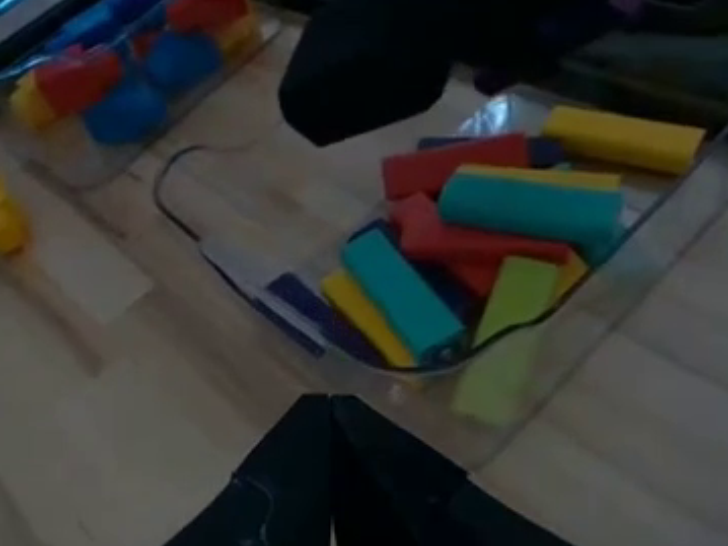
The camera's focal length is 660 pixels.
Q1. If the camera may only move in a straight line, which of the blue block near (428, 327) or the long red block near (207, 3) is the shorter trip to bump? Answer in JSON.
A1. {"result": "the blue block"}

Q2. If this were one lens of a stereo pair, which would show the smaller disparity between left and right images: the blue block near (428, 327) or the long red block near (207, 3)? Answer in JSON.
A2. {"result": "the long red block"}

Q3. Which side of the long red block near (207, 3) is the inner side, facing the blue block near (428, 327), in the image, left or right? Answer in JSON.
A3. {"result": "right"}

Q4. If a banner gradually covered the image from the top down, which of the long red block near (207, 3) or the blue block near (428, 327) would be hidden first? Answer in JSON.
A4. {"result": "the long red block"}

Q5. Which way, right or left in the image, would the long red block near (207, 3) be shoved if the blue block near (428, 327) were pushed straight into it? Answer in JSON.
A5. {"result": "left"}

